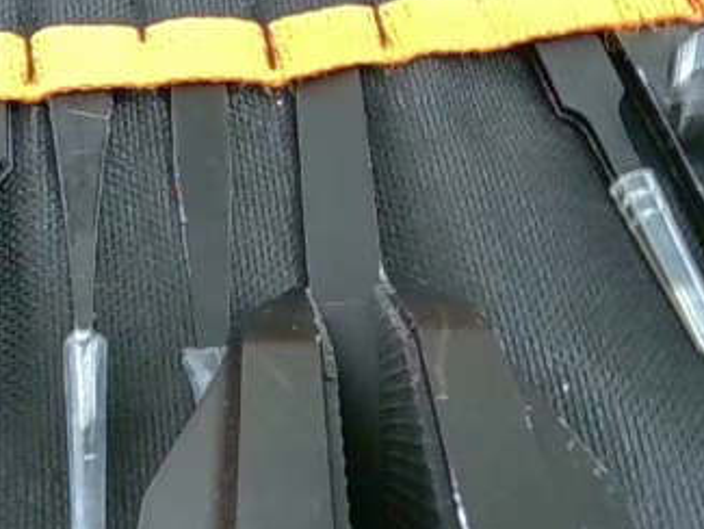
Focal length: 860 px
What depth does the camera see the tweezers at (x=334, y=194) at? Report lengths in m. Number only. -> 0.110
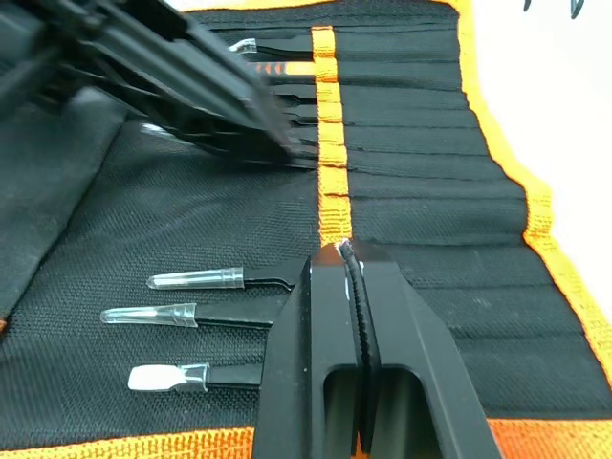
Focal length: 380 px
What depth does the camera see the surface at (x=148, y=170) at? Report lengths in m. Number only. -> 0.146
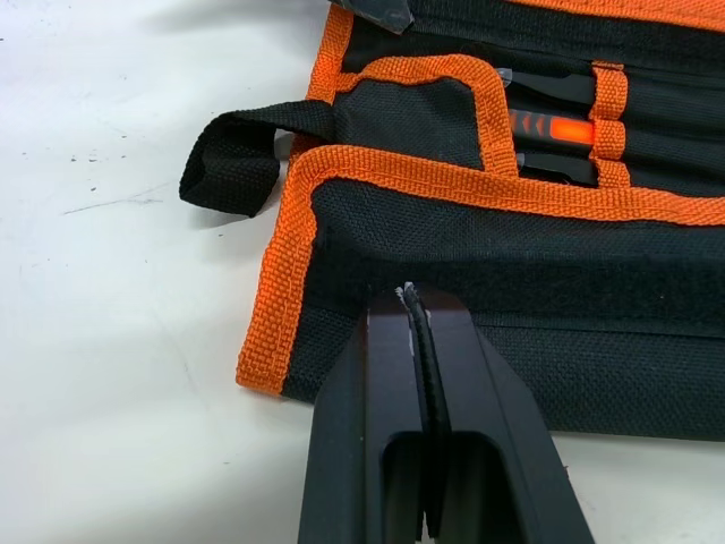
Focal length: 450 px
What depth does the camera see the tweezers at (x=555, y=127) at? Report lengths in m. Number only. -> 0.140
